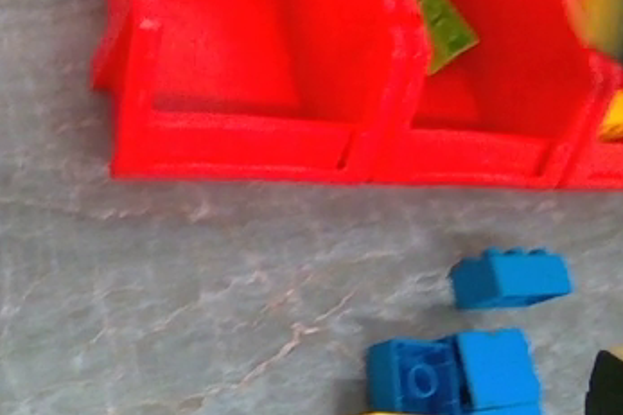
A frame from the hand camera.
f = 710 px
Turning the photo upside down by spinning it 180 degrees, on which side would the blue brick near x=413, y=379 appear, left or right?
[A] right
[B] left
-> B
Viewed in portrait after a clockwise quarter-turn, does the blue brick near x=413, y=379 lie toward the bottom or top?
[A] bottom
[B] top
-> A
